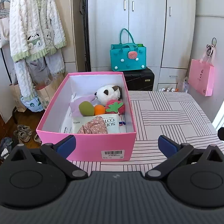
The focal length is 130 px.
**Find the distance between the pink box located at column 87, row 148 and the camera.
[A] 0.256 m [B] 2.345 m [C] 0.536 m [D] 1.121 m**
A

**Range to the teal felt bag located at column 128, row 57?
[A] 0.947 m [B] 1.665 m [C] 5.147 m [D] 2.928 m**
A

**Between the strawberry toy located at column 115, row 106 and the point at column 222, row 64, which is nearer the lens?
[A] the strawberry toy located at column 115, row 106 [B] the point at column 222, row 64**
A

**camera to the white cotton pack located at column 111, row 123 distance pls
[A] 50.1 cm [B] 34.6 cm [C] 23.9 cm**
B

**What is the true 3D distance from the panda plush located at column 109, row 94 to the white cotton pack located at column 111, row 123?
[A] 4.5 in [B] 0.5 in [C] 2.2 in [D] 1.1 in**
A

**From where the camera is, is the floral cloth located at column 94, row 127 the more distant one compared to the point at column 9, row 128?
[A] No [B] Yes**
A

